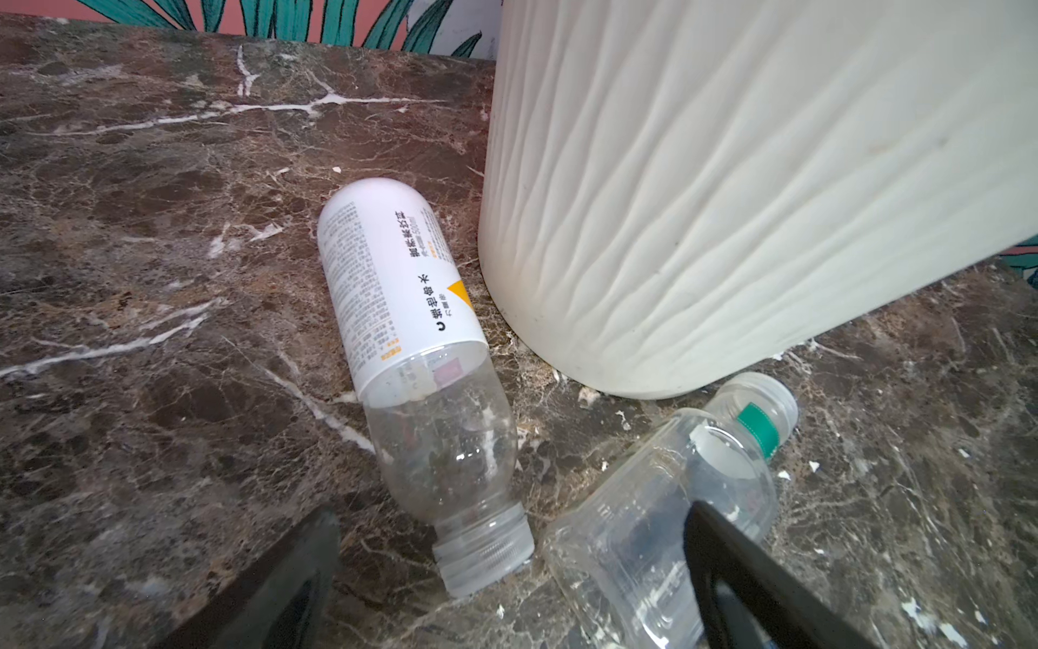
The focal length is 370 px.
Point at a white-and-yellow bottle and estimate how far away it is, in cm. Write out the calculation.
Pixel: (401, 292)
Endpoints: (365, 179), (489, 583)
Size in pixels = sqrt((489 - 365)^2 + (583 - 179)^2) = 423 px
True size: about 18.1 cm
Distance from the camera = focal length * true size / size in pixels = 370 * 18.1 / 423 = 15.8 cm
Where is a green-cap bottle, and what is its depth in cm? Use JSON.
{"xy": [673, 506], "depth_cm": 15.7}
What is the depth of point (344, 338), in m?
0.172
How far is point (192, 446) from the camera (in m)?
0.176
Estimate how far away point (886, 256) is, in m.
0.110
